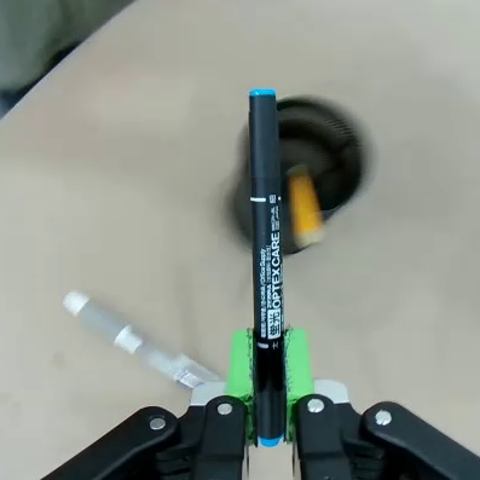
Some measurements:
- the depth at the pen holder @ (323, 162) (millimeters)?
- 286 mm.
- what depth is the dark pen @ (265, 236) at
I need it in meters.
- 0.135 m.
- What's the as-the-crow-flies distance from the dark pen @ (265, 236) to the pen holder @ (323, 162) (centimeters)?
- 16.5 cm.
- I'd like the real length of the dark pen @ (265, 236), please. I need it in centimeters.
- 11.7 cm.
